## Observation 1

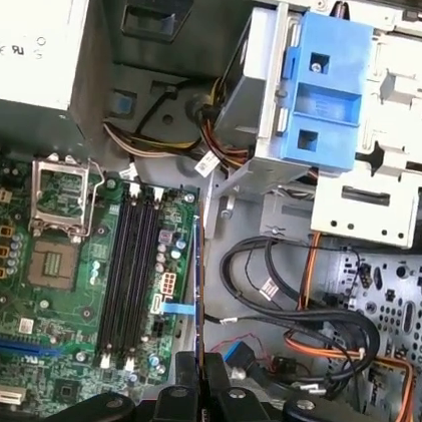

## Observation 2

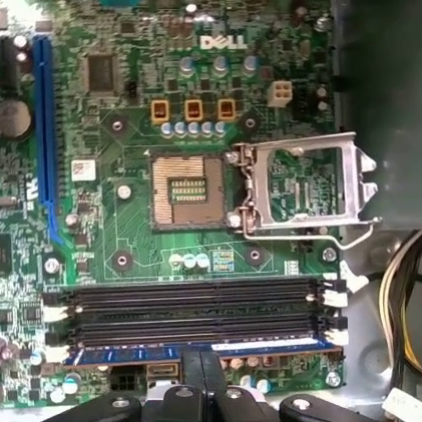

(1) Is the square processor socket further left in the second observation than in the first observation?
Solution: no
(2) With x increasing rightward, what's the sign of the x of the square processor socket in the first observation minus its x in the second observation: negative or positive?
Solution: negative
